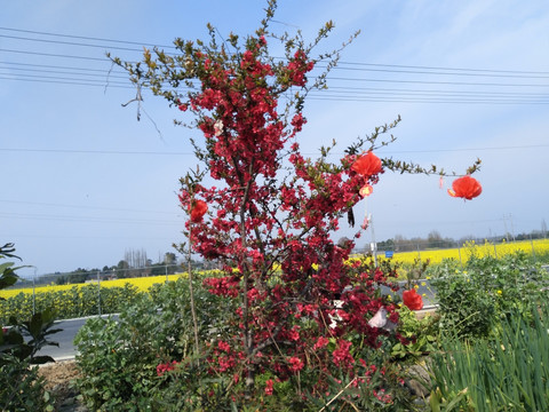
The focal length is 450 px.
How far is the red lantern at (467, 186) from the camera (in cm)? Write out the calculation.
Edge pixels: (448, 189), (482, 189)
Physical span ≈ 27.0 cm
Apparent span = 482 − 448 = 34 px
Distance = focal length × physical span / apparent span = 450 × 27.0 / 34 = 357.4 cm
